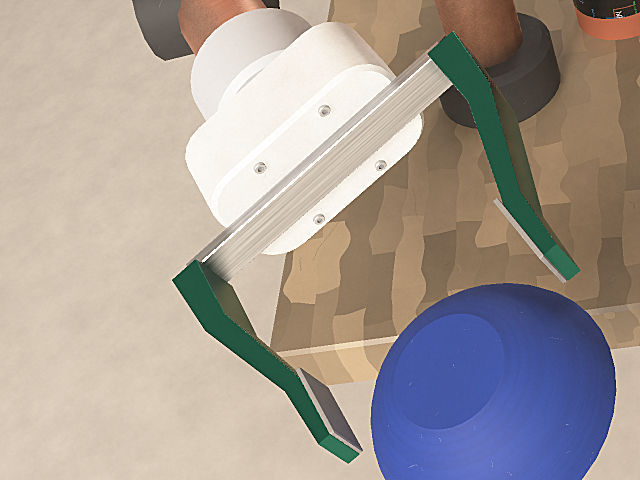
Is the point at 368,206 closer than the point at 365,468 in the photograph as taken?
Yes

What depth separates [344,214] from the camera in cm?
71.6

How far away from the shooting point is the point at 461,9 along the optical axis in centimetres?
68.4

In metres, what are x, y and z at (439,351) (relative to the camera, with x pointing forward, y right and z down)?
(0.429, 0.039, 0.037)

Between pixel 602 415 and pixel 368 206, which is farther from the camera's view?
pixel 368 206

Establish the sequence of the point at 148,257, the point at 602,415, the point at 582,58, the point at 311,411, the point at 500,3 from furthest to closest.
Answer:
1. the point at 148,257
2. the point at 582,58
3. the point at 500,3
4. the point at 311,411
5. the point at 602,415

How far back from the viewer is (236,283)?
67.46 inches

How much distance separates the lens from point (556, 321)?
0.42 meters

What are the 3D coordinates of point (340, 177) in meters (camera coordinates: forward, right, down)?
(0.527, 0.008, -0.025)

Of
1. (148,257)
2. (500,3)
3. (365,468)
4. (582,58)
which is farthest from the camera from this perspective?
(148,257)

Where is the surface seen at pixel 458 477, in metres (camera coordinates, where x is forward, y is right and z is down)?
(0.413, 0.044, 0.075)

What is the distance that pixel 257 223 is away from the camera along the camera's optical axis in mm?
525

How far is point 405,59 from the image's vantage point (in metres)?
0.80

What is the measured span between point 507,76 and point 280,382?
0.29 metres

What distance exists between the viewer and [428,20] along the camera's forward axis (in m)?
0.82

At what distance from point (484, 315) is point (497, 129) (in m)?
0.08

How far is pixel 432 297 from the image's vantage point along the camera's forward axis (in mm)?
650

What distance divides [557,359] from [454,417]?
0.123 feet

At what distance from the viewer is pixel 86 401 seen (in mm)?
1649

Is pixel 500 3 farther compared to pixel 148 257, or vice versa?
pixel 148 257

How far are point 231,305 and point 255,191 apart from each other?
0.153ft

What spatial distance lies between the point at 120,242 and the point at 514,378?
1.49 meters

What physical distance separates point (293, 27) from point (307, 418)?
182mm
